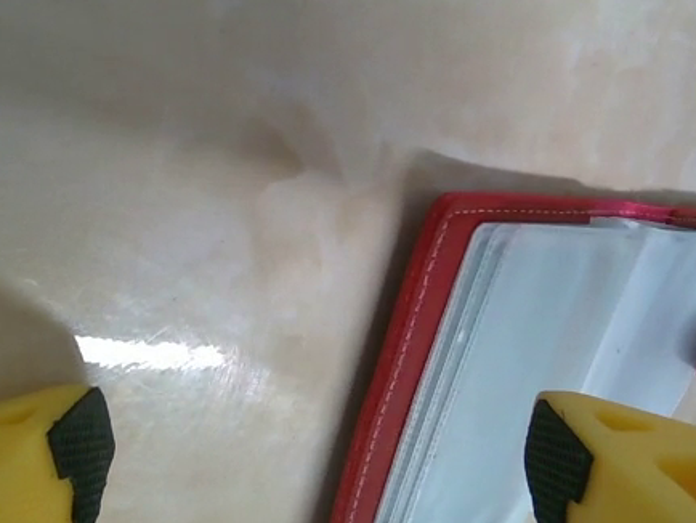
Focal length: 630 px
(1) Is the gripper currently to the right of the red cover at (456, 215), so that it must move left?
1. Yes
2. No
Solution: 2
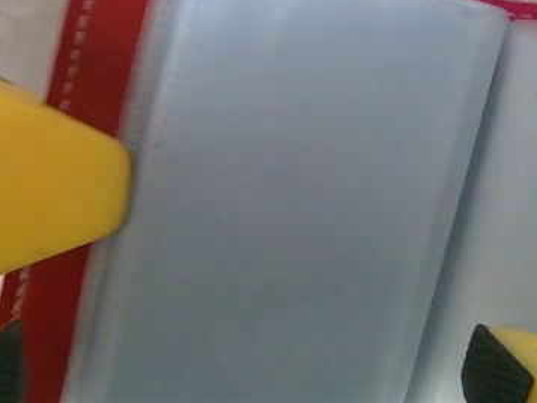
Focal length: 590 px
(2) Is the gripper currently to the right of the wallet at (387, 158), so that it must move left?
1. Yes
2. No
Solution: 2
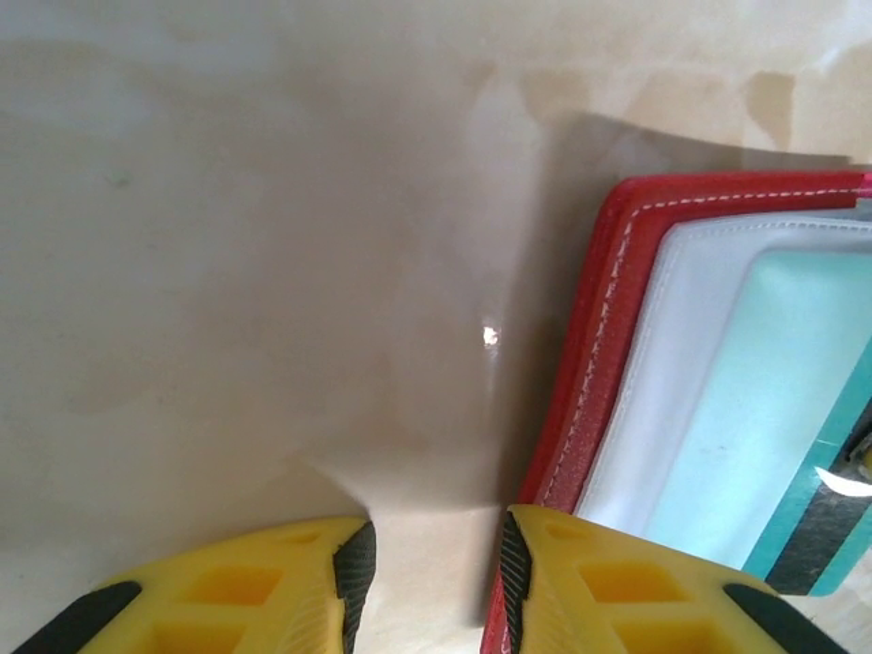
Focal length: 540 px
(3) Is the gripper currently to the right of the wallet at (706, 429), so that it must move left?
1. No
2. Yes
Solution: 1
